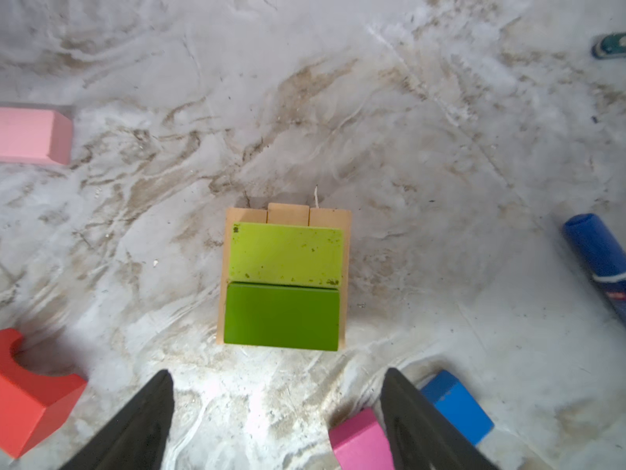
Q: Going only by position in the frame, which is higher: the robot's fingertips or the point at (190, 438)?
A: the robot's fingertips
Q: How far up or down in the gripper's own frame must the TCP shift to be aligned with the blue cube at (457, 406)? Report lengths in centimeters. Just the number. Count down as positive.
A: +5.9
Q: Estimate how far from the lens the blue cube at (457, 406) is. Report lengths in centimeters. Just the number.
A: 14.6
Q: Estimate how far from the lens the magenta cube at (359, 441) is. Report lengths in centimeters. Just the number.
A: 14.6
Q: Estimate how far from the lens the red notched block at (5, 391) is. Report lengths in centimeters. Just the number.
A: 13.8
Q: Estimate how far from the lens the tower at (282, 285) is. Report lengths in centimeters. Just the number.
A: 14.0
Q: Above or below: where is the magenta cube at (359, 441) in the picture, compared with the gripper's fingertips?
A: below
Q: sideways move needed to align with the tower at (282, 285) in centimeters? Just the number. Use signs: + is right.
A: +0.4
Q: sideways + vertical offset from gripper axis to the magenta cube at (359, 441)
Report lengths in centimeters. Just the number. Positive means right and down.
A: +4.6, +7.5
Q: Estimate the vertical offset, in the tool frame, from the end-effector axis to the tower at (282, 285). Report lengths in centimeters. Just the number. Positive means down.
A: -0.1
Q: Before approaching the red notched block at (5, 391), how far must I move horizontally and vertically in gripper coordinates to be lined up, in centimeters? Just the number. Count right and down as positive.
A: -14.1, +4.4
